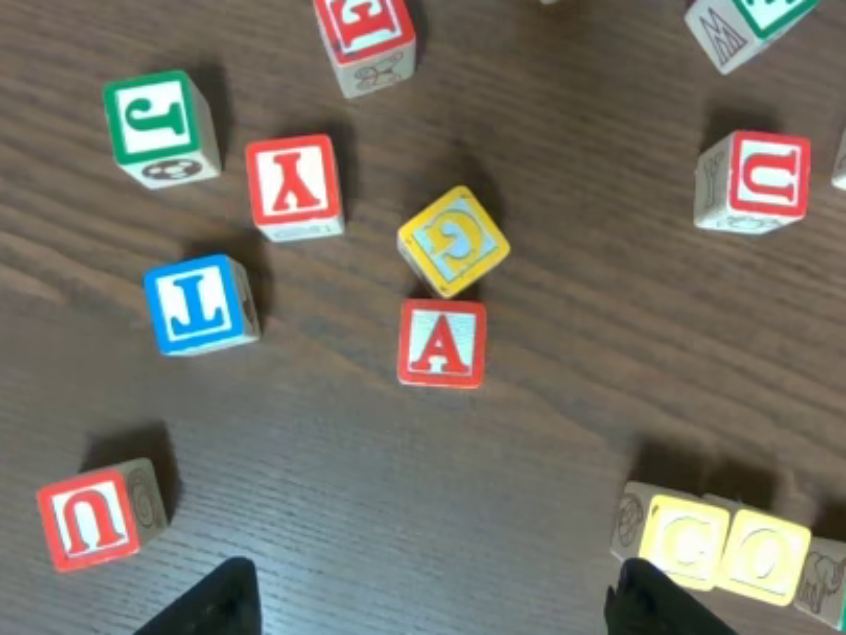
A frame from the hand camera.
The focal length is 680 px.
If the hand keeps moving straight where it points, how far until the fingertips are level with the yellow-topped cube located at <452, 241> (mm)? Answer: 164 millimetres.
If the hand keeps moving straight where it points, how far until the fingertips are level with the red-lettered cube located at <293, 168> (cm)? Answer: 17.2 centimetres.
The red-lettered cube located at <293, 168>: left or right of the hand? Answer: Left.
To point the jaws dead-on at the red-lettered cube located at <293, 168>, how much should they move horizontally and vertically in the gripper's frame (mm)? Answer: Left: 48 millimetres, then up: 27 millimetres.
